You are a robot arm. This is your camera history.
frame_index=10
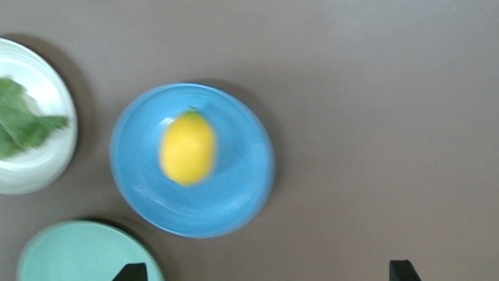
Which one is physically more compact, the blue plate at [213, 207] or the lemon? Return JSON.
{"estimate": "lemon"}
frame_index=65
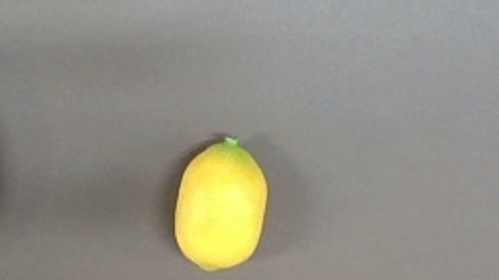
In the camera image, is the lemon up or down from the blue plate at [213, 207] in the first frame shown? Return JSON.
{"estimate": "up"}
